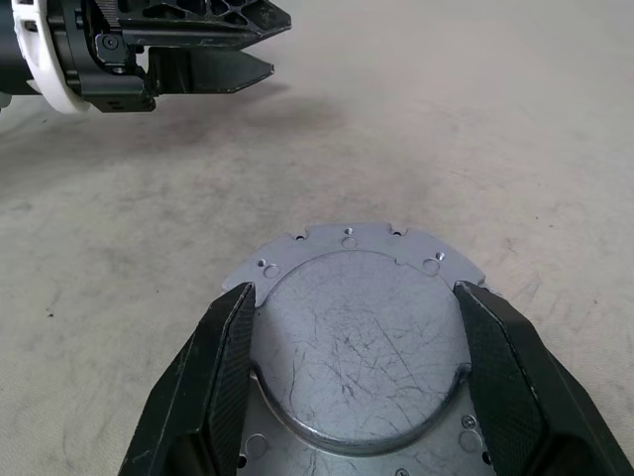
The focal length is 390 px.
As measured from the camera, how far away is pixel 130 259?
0.176 meters

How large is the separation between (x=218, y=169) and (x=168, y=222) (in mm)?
45

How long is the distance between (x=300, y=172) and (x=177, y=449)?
165mm

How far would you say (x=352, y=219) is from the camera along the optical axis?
182 mm

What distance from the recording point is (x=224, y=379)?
0.236ft

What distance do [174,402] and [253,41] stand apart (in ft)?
0.547

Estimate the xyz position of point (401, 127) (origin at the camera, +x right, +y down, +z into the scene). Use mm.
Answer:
(53, -65, 229)

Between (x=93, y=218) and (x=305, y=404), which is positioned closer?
(x=305, y=404)

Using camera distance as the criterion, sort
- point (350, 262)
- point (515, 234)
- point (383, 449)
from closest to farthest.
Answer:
point (383, 449) < point (350, 262) < point (515, 234)

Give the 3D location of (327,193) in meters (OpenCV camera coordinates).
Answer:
(0.008, -0.022, 0.196)

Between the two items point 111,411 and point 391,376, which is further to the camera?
point 111,411

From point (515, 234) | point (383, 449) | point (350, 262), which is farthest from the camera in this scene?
point (515, 234)

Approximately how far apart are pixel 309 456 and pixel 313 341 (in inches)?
1.02

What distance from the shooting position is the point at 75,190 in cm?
21.6

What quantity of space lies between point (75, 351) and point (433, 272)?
13.2cm

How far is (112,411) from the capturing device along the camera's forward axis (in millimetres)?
128

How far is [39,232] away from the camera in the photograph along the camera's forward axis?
0.640ft

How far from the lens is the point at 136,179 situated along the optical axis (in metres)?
0.218

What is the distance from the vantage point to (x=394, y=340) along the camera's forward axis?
0.318 feet

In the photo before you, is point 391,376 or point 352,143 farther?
point 352,143

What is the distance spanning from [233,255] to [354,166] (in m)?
0.082

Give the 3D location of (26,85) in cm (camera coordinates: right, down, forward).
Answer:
(-12.9, -6.9, 17.4)

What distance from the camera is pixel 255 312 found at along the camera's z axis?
0.106 metres
